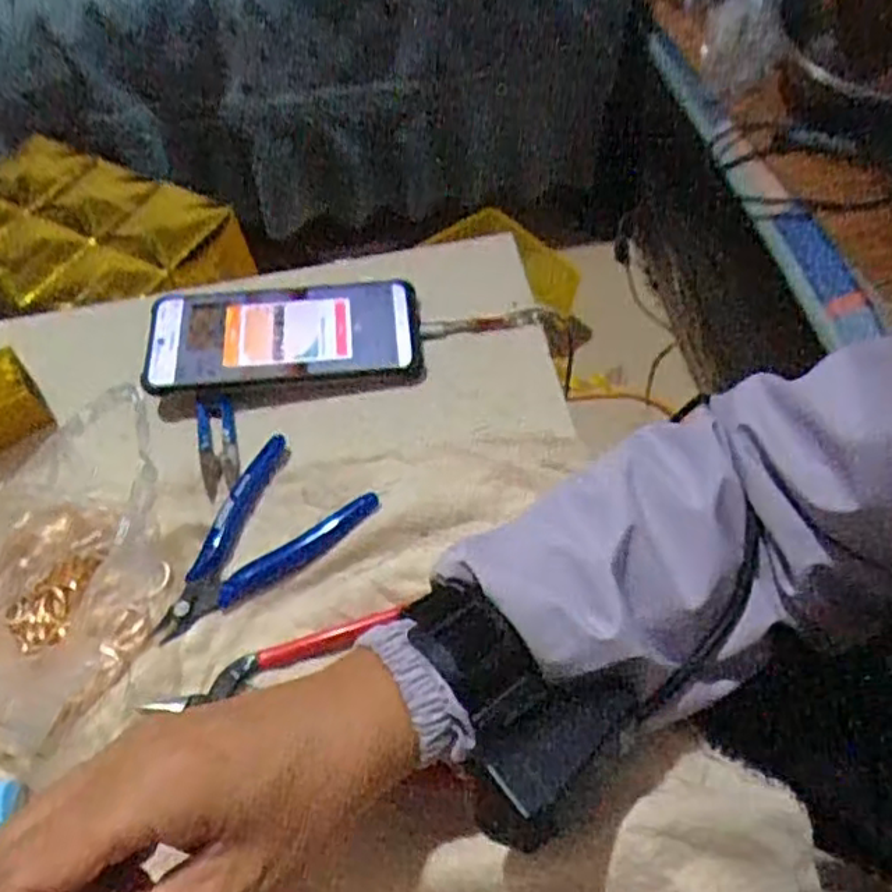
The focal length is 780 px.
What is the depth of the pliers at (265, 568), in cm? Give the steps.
Edge pixels: (286, 441), (160, 642)
Physical span across the line of sight ≈ 12.0 cm
Apparent span = √((286 - 160)² + (642 - 441)²) = 237 px
Depth = focal length × physical span / apparent span = 780 × 12.0 / 237 = 39.5 cm
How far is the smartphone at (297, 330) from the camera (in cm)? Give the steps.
Edge pixels: (147, 345), (420, 328)
Physical span across the line of sight ≈ 16.4 cm
Apparent span = √((420 - 147)² + (345 - 328)²) = 274 px
Depth = focal length × physical span / apparent span = 780 × 16.4 / 274 = 46.7 cm
